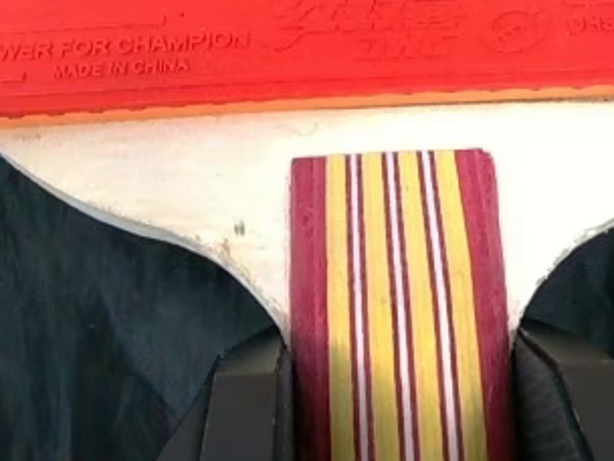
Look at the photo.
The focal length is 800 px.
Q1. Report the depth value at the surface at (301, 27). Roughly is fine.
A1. 11 cm or so.

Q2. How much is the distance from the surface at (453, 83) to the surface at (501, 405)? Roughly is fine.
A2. Roughly 4 cm.

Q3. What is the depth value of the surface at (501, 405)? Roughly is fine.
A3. That's 8 cm.

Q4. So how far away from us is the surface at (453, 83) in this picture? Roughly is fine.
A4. I'd estimate 10 cm.

